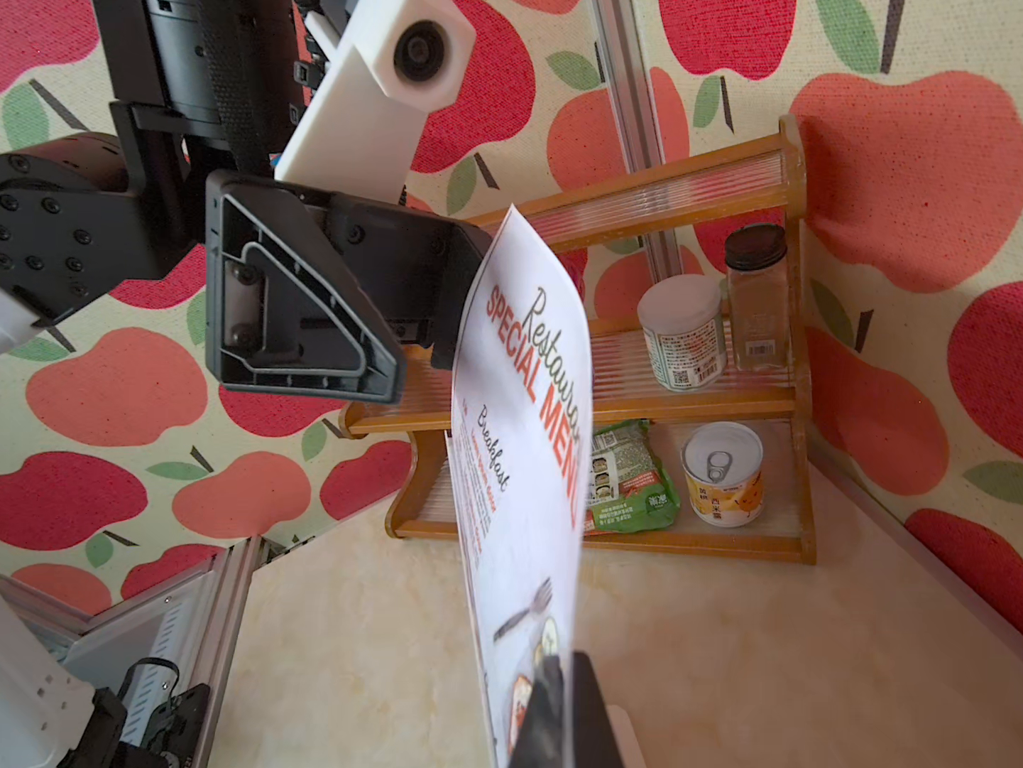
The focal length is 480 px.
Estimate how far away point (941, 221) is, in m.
0.31
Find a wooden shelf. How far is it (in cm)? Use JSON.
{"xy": [684, 407], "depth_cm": 40.3}
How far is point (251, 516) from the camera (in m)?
0.73
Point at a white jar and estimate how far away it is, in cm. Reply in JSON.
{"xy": [681, 333], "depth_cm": 37.9}
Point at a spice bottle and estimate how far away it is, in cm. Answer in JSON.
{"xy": [755, 310], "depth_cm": 37.1}
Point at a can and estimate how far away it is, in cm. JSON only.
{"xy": [722, 473], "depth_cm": 44.3}
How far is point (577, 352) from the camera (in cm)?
10.4
